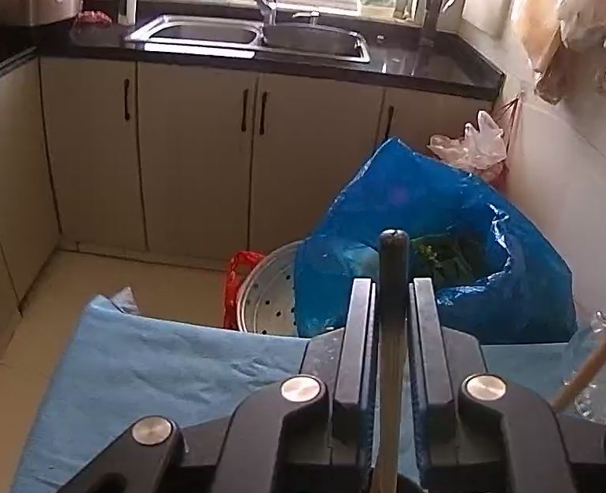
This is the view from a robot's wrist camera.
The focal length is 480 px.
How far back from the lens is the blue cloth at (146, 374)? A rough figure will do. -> around 0.5 metres
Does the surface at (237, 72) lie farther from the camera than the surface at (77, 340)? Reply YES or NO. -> YES
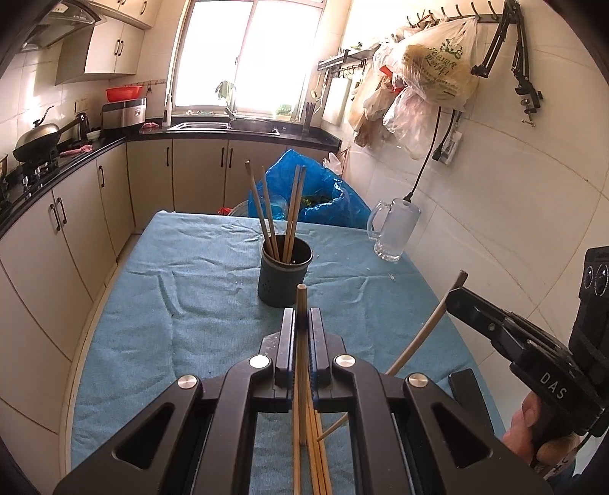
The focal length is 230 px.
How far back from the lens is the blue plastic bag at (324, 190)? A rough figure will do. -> around 0.9 metres
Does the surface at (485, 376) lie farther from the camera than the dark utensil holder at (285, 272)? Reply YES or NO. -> YES
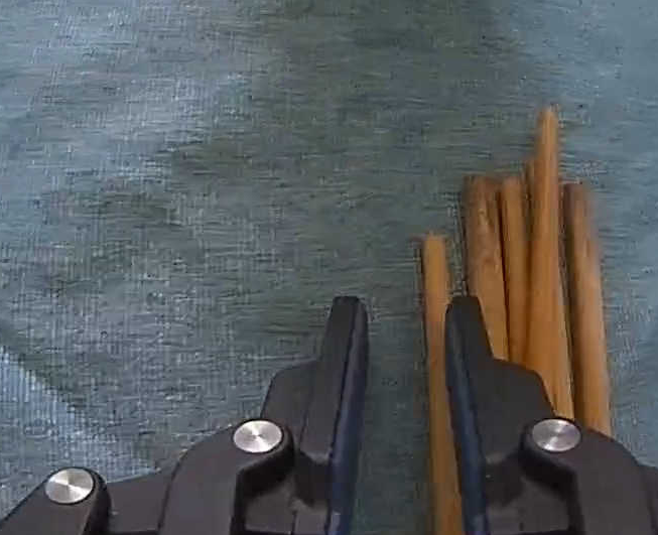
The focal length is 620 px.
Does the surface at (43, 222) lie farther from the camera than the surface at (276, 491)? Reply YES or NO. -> YES
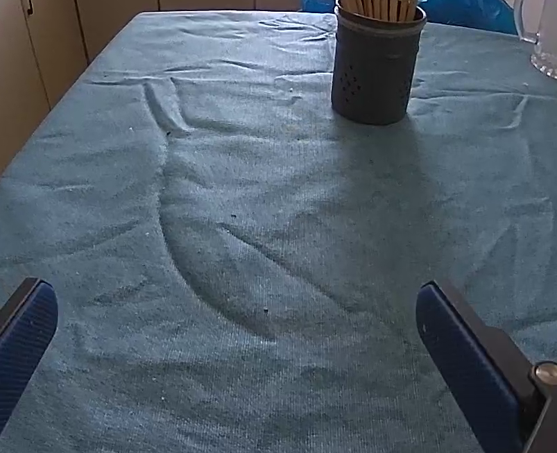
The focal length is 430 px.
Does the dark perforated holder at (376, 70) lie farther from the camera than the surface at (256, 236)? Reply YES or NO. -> YES
